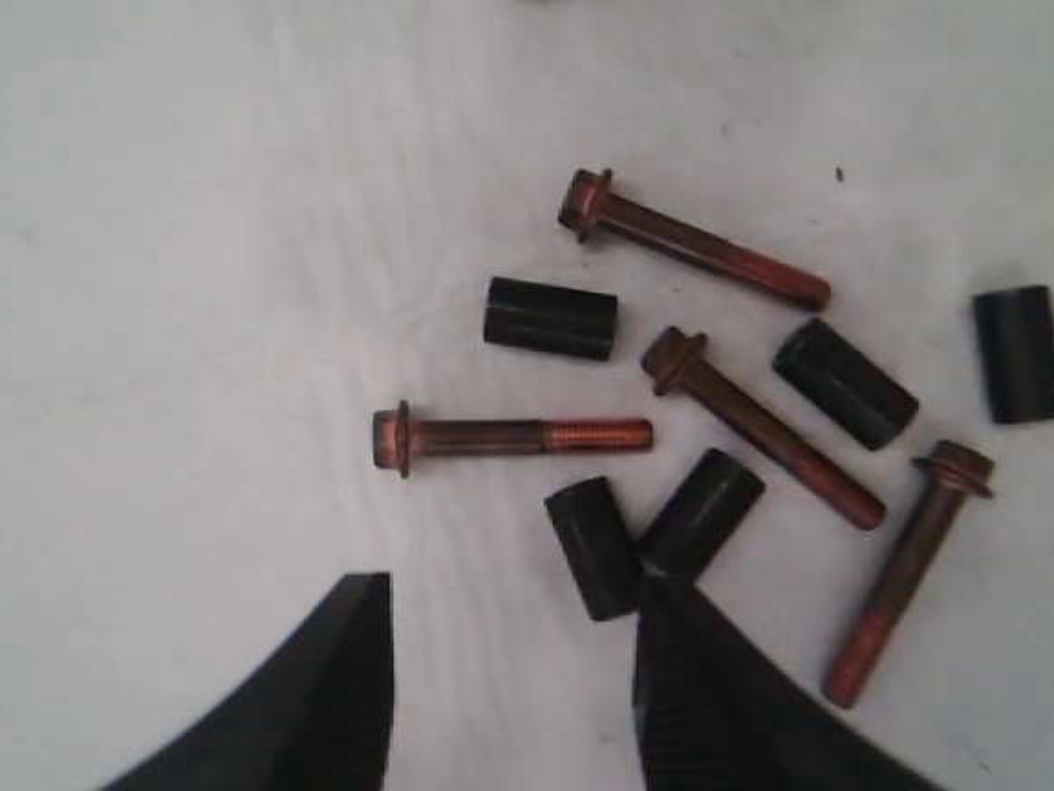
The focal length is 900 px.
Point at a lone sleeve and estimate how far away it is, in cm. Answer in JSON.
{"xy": [1021, 354], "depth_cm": 24.0}
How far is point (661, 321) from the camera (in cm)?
25.7
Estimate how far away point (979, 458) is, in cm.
23.6
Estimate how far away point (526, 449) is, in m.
0.24
